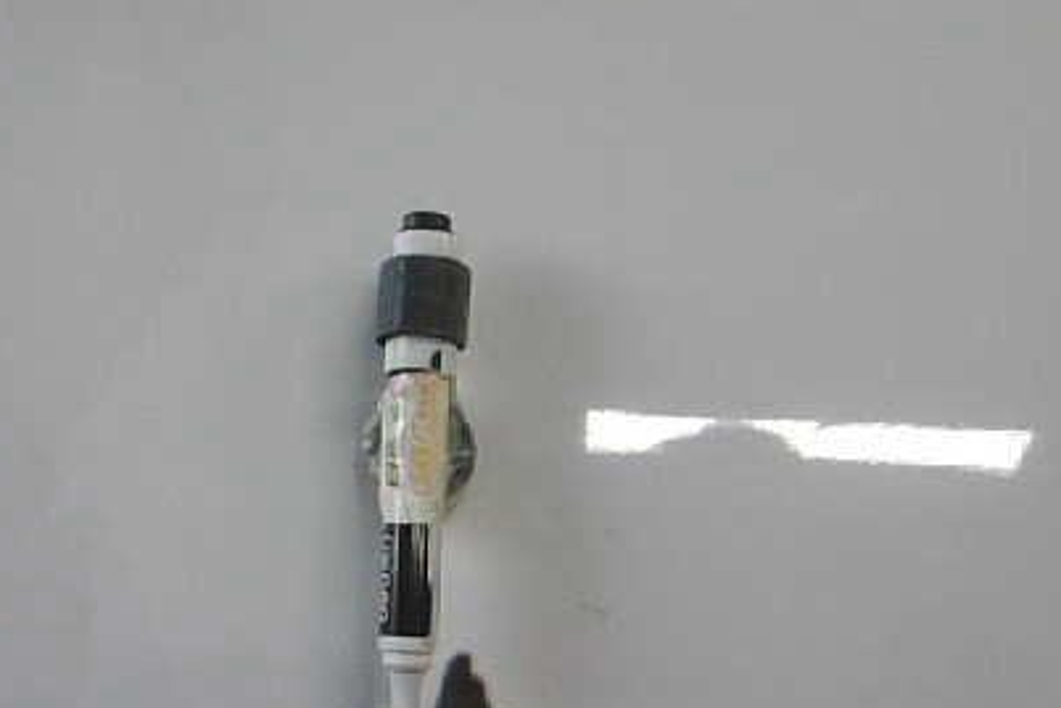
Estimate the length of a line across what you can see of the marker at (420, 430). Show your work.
True size ≈ 12.6 cm
Endpoints: (420, 212), (420, 696)
Size in pixels = 696 − 212 = 484 px
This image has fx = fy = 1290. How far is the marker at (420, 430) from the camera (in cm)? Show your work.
Distance from the camera = focal length × true size ÷ size in pixels = 1290 × 12.6 ÷ 484 = 33.6 cm
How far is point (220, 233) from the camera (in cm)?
35.6
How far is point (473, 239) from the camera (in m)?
0.355
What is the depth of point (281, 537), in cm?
35.3
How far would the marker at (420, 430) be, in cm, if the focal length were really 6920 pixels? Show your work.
Distance from the camera = focal length × true size ÷ size in pixels = 6920 × 12.6 ÷ 484 = 180.1 cm
